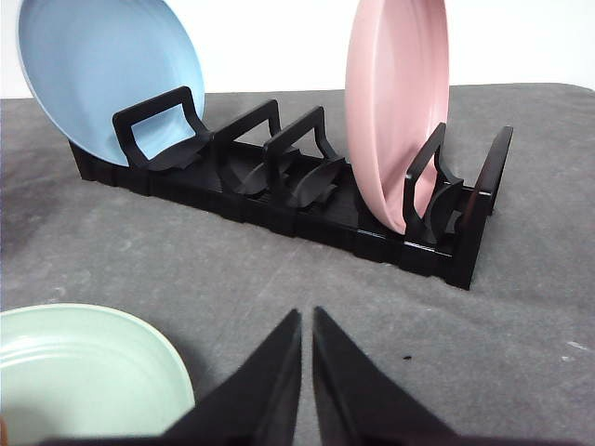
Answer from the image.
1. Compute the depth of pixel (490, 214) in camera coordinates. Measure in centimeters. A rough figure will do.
38 centimeters.
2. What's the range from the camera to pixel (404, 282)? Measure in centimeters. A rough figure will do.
31 centimeters.
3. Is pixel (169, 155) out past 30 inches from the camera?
No.
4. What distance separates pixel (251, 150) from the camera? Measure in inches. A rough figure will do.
18 inches.
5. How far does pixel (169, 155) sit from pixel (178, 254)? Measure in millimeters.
148 millimeters.
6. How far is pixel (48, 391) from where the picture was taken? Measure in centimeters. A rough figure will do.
23 centimeters.
